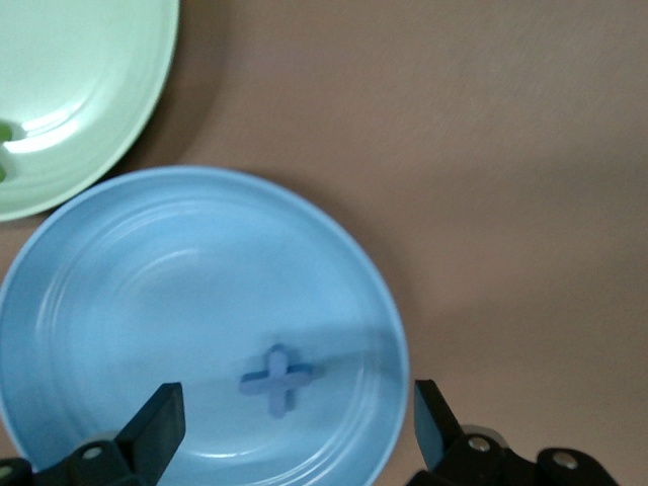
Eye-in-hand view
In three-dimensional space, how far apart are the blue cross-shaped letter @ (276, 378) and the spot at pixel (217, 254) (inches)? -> 2.7 inches
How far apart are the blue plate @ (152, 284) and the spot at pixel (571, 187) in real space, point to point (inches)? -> 8.4 inches
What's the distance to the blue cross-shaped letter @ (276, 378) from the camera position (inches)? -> 7.6 inches
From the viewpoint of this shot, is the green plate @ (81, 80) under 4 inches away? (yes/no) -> no
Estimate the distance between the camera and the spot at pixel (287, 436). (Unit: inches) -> 8.2 inches
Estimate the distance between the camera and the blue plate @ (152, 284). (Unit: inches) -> 7.7 inches
